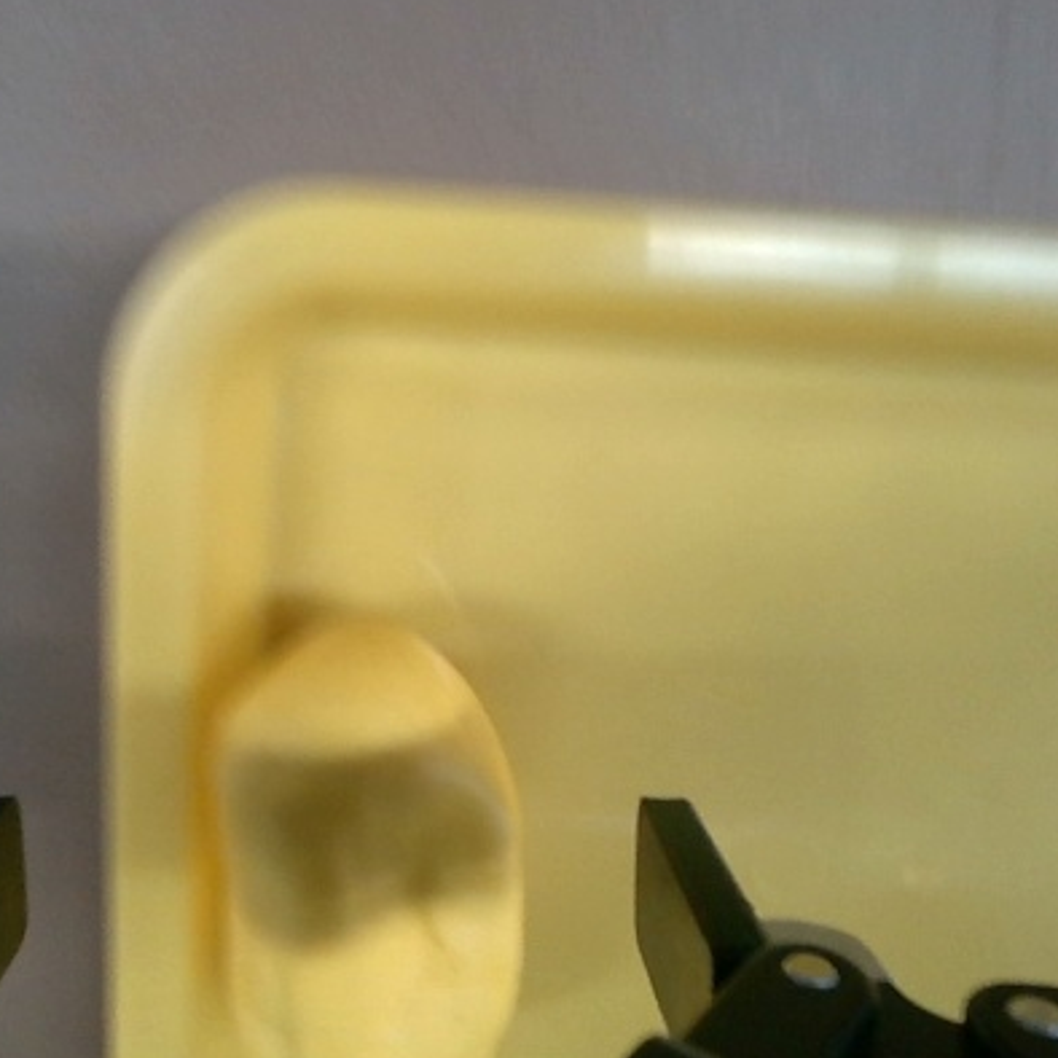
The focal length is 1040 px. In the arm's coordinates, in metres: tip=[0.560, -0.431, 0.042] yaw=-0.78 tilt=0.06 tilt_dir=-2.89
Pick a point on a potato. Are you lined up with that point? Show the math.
Potato: pixel (366, 868)
Where the gripper would land: (338, 833)
Error right in the image ≈ 0.004 m
Error up in the image ≈ -0.007 m
Image right, in the arm's axes = (cos(yaw), sin(yaw)) = (cos(-0.78), sin(-0.78)) = (0.711, -0.703)
Image up, in the arm's axes = (-sin(yaw), cos(yaw)) = (0.703, 0.711)
Move = error right × image right + error up × image up = 0.004 × (0.711, -0.703) + (-0.007) × (0.703, 0.711) = (-0.002, -0.008) m
Target = tip + move = (0.560, -0.431) + (-0.002, -0.008) = (0.558, -0.439) m
Length of the move = √((-0.002)² + (-0.008)²) = 0.008 m
Lined up (within 0.02 m)? 0.008 < 0.02, so yes
